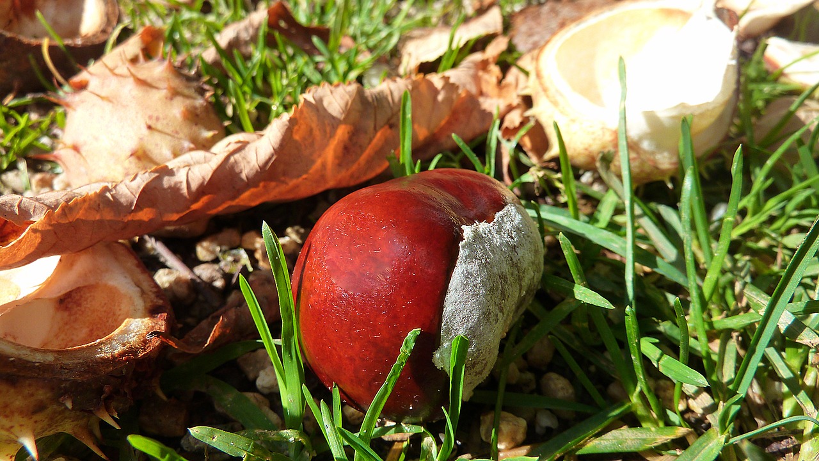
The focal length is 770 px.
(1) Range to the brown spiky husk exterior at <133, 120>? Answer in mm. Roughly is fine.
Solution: 126 millimeters
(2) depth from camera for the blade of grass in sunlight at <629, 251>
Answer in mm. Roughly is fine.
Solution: 117 millimeters
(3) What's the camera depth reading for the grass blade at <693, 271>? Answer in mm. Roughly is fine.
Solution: 113 millimeters
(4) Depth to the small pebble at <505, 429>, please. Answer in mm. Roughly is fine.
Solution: 107 millimeters
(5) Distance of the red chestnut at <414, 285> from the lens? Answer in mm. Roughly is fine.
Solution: 92 millimeters
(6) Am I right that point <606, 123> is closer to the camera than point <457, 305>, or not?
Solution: nope
